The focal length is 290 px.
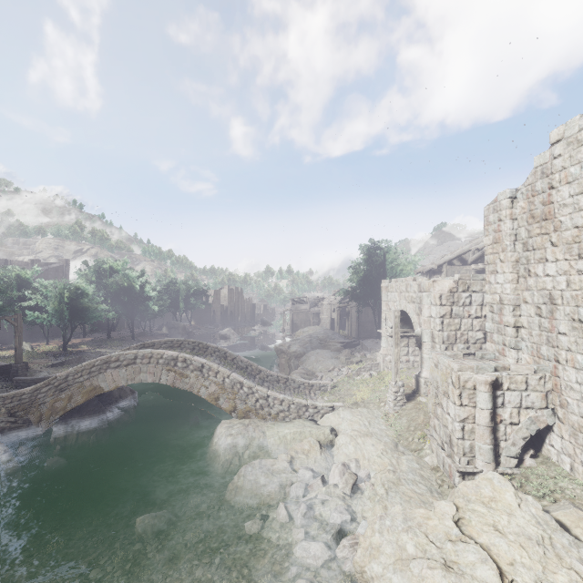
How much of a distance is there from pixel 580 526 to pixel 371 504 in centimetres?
472

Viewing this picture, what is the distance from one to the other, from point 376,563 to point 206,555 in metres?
5.24

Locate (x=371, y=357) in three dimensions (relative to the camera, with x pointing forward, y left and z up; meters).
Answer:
(25.56, -6.99, -5.79)

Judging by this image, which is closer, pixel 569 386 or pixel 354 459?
pixel 569 386

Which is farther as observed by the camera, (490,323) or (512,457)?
(490,323)

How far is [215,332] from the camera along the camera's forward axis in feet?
243

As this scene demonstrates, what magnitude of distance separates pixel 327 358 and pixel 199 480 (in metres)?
16.9

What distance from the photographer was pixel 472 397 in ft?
28.6

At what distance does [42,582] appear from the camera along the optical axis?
317 inches

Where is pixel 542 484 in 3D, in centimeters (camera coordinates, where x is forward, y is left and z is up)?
(784, -675, -518)

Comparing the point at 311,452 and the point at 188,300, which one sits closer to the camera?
the point at 311,452

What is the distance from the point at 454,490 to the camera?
251 inches

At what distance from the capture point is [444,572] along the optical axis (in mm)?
5141

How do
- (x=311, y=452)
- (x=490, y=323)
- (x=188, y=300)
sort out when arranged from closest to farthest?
(x=490, y=323) < (x=311, y=452) < (x=188, y=300)

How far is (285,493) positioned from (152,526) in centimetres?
447

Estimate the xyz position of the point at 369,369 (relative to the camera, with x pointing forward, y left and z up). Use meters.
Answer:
(20.55, -5.49, -5.49)

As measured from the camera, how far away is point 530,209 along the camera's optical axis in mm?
9203

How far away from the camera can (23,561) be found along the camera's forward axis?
8.73 metres

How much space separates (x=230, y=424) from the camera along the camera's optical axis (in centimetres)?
1457

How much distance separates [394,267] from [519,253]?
27.3m

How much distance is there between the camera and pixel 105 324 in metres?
63.4

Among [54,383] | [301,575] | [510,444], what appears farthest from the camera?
[54,383]

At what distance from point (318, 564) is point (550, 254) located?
10.7 meters
